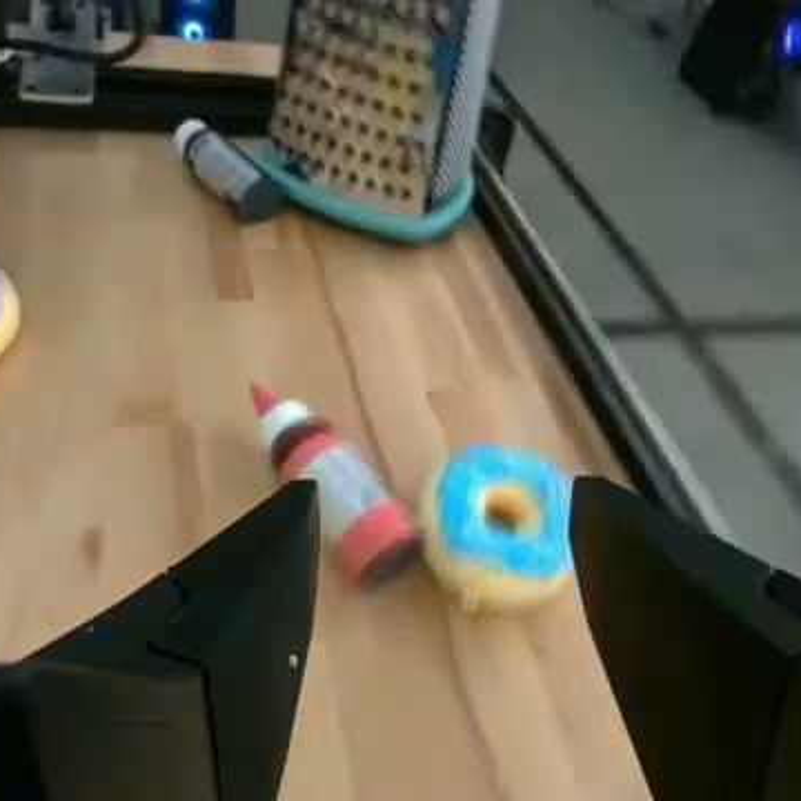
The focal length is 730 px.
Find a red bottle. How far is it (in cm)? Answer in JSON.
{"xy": [368, 530], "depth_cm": 30.9}
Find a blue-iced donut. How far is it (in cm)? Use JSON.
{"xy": [497, 492], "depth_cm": 34.6}
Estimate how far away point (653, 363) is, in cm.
179.1
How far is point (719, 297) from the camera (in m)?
2.057
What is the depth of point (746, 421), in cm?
170.7
